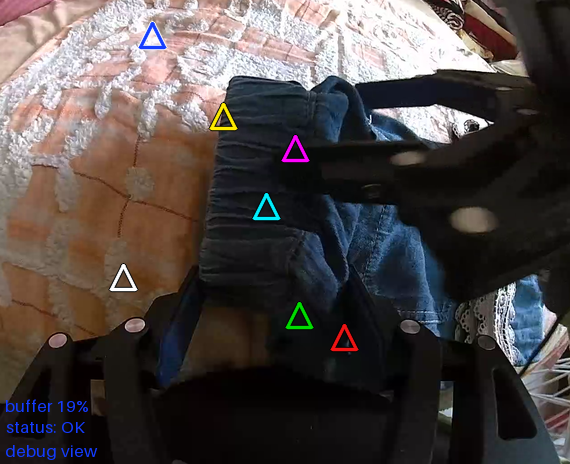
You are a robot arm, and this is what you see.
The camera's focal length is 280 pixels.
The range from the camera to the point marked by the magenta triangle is 8.8 cm.
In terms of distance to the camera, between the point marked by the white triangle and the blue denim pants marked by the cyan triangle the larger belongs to the point marked by the white triangle.
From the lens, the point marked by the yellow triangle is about 9.8 cm away.
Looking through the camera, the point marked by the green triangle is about 9.2 cm away.
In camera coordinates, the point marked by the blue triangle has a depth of 17.8 cm.
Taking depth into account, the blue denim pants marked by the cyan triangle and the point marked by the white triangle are 8.0 cm apart.
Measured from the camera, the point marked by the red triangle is 9.4 cm away.
